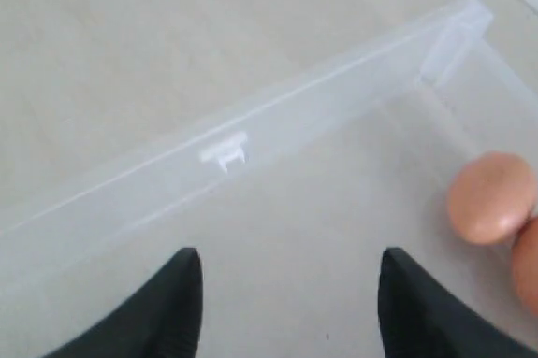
Does the TCP fall short of the brown egg at pixel (x=493, y=192) after 5 cm along its heading? Yep
Relative to my fingertips, how far to the side is the brown egg at pixel (x=493, y=192), in cm? Digits only. Count right as positive. +10.7
